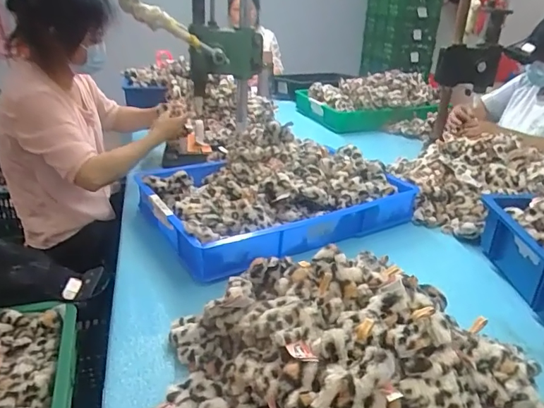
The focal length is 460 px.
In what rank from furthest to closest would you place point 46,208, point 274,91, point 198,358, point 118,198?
point 274,91 > point 118,198 > point 46,208 > point 198,358

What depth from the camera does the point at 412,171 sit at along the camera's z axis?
4.066 feet

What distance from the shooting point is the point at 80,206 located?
1285 millimetres

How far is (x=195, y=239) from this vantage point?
782mm

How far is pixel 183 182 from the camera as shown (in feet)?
3.402

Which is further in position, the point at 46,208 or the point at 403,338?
the point at 46,208

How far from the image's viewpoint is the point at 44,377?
710 millimetres

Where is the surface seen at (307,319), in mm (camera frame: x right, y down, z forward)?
(43, 140, 552)

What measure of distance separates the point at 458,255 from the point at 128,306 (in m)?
0.654

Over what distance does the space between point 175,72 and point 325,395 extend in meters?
1.627

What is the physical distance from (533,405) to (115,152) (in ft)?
3.476

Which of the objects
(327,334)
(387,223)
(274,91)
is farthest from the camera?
(274,91)

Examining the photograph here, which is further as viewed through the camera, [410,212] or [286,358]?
[410,212]

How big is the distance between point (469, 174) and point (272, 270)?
653 mm

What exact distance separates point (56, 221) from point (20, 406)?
2.247ft

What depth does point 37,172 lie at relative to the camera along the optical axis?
1.221 m

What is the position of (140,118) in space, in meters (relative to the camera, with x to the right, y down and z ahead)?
(-0.447, -0.290, 1.548)

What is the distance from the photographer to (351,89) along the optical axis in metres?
1.855

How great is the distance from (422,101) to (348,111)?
33.0 cm

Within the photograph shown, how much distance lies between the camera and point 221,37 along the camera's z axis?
49.98 inches

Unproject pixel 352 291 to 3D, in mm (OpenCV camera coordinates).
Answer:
(108, 118, 613)

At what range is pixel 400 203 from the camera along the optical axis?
3.490 ft

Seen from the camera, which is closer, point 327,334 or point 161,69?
point 327,334
